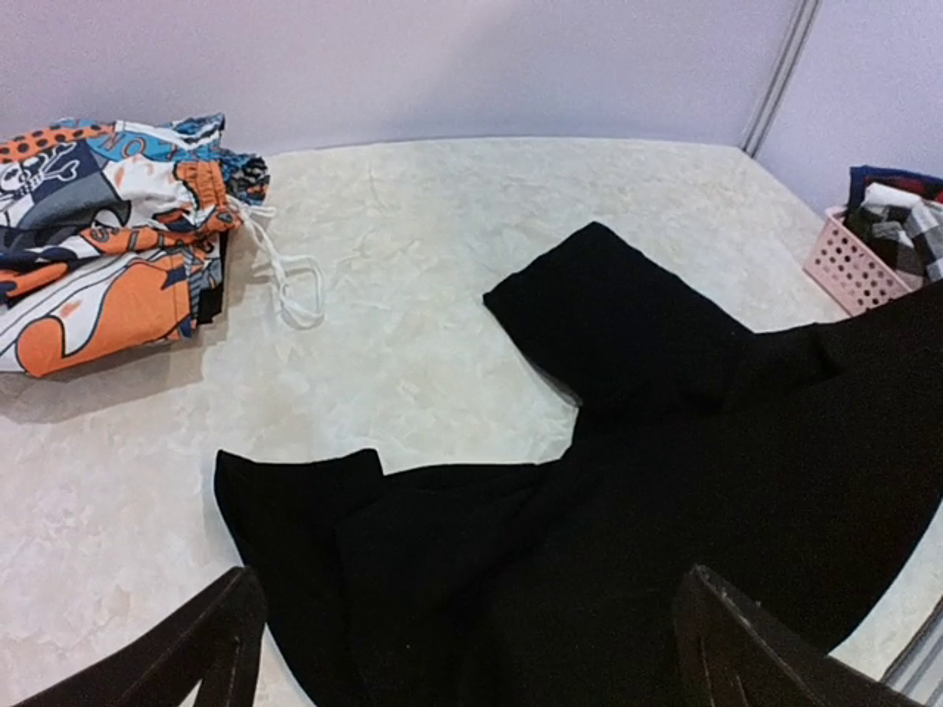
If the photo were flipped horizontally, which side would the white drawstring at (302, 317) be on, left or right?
right

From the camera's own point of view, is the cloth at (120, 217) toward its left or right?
left

